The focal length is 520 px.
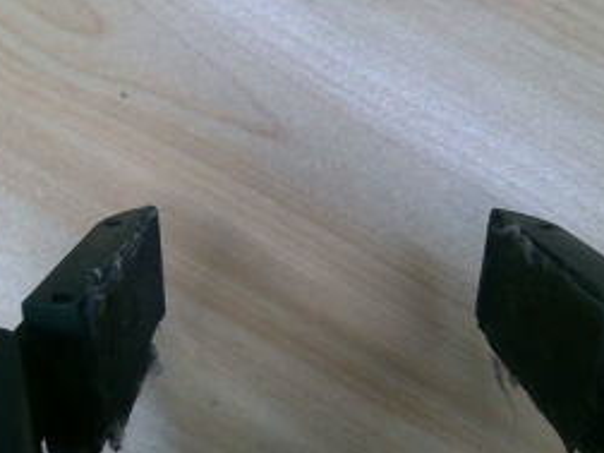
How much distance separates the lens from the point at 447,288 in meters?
0.12

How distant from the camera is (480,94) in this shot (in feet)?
0.40

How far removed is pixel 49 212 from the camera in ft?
0.37

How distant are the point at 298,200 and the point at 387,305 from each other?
0.03m

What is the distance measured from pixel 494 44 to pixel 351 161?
45 mm

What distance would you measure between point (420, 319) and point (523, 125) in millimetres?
51

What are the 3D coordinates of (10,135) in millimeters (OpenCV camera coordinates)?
(-66, -21, 116)

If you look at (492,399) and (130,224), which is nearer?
(130,224)

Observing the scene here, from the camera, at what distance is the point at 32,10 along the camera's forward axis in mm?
119

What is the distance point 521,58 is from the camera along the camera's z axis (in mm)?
124

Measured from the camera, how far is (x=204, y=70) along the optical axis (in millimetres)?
120

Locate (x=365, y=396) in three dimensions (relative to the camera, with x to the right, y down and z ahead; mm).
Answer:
(14, 37, 114)

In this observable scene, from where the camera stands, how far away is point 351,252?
0.12 meters

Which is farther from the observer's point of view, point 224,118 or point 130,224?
point 224,118

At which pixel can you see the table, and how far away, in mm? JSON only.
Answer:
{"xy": [396, 82], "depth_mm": 122}

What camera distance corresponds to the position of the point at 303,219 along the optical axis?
0.384ft

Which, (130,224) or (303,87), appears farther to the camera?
(303,87)

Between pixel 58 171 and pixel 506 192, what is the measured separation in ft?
0.33
